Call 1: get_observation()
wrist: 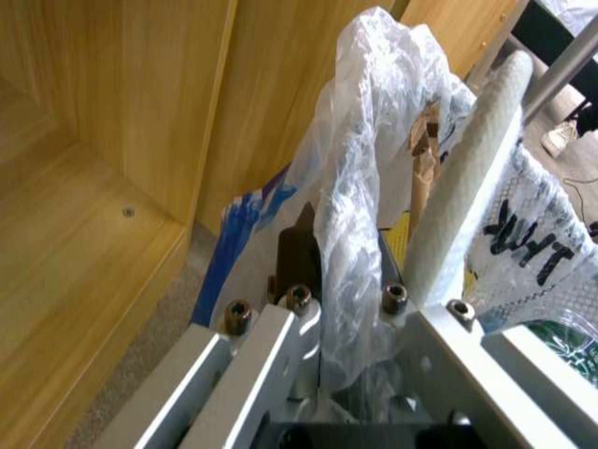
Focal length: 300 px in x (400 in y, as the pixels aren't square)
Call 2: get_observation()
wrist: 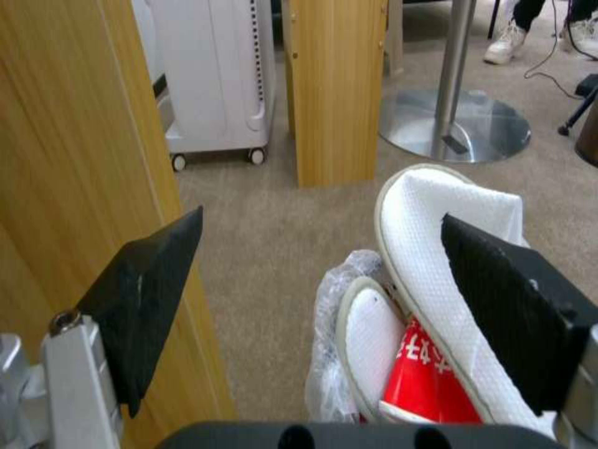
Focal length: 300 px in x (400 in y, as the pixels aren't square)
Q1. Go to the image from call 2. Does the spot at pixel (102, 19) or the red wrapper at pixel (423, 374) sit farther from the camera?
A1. red wrapper at pixel (423, 374)

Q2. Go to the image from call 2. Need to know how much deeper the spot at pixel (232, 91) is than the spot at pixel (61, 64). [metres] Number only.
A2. 0.83

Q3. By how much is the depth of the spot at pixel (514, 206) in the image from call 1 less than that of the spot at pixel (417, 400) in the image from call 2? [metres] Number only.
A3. 0.04

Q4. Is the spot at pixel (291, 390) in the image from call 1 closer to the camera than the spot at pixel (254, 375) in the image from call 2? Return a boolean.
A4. True

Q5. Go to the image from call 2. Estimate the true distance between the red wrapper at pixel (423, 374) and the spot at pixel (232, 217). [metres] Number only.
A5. 0.68

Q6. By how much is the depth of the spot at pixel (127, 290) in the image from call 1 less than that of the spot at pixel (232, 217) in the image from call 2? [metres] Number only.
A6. 0.48

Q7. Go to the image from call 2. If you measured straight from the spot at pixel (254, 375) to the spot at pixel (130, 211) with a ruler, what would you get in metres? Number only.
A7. 0.43

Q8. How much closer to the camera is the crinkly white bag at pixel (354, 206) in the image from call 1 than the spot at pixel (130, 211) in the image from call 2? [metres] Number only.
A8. 0.07

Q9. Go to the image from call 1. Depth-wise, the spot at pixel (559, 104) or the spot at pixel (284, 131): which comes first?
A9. spot at pixel (284, 131)

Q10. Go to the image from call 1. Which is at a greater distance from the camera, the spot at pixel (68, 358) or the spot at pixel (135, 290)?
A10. spot at pixel (135, 290)

